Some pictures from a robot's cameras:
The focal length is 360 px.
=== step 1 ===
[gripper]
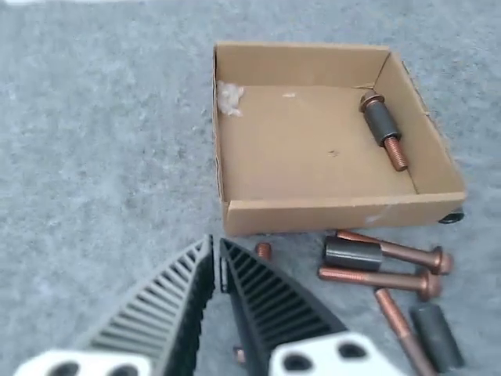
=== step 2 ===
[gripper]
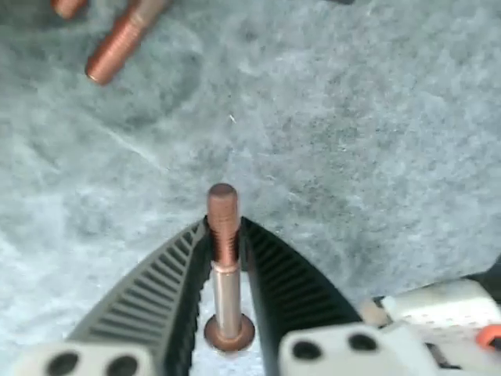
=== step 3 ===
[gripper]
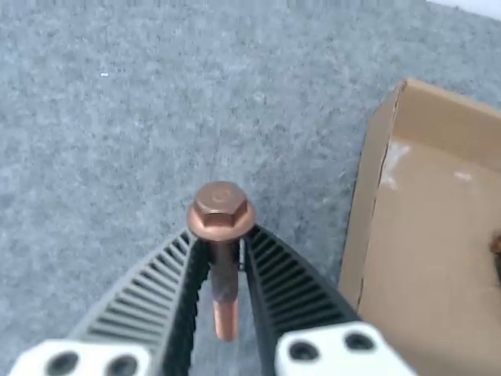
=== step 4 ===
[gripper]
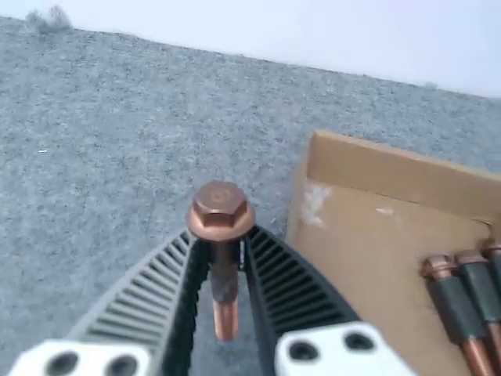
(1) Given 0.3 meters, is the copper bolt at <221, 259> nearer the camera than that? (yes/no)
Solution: Yes.
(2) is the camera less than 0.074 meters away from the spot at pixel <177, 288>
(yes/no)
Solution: No.
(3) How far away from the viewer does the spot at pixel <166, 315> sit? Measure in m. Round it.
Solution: 0.09
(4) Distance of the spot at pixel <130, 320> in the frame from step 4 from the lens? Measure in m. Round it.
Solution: 0.08
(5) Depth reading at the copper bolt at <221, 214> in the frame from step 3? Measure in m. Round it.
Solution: 0.11
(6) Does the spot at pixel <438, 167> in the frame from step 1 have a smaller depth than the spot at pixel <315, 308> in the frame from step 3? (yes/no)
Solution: No.
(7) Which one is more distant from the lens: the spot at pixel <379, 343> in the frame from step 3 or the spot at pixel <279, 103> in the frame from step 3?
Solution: spot at pixel <279, 103> in the frame from step 3
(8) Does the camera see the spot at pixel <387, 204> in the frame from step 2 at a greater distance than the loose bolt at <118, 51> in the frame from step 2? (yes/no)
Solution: Yes.
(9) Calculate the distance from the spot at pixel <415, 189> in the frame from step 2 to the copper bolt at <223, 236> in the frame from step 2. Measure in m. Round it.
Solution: 0.12
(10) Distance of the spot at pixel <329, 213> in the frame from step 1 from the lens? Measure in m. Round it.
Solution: 0.20
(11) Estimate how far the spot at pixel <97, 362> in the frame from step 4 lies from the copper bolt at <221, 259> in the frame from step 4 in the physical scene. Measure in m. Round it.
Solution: 0.06
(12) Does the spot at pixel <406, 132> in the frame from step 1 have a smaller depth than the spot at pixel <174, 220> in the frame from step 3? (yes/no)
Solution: No.
